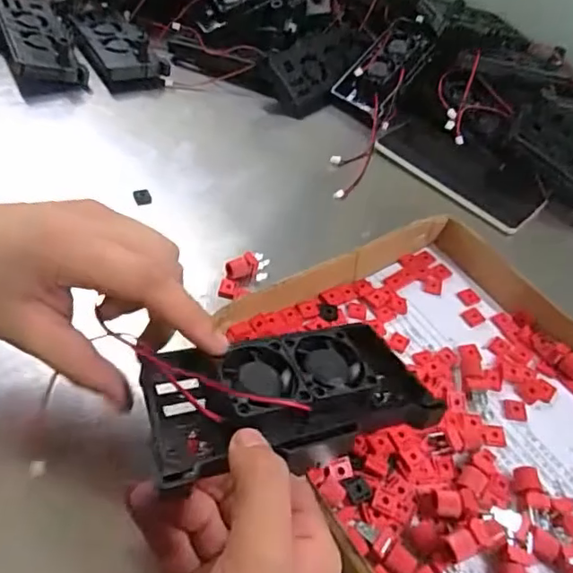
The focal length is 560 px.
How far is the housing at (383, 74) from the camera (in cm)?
62.6
